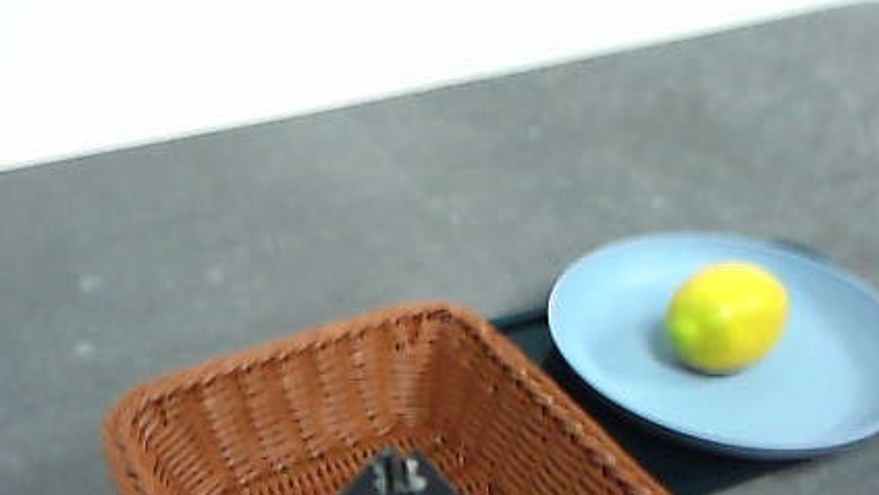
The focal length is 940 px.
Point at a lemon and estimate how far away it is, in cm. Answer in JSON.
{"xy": [728, 315], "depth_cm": 50.6}
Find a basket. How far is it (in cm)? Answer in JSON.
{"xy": [279, 427], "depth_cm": 46.7}
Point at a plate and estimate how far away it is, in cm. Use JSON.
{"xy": [830, 385], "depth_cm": 52.3}
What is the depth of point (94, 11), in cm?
70.8
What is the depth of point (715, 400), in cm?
51.4
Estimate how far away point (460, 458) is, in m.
0.470
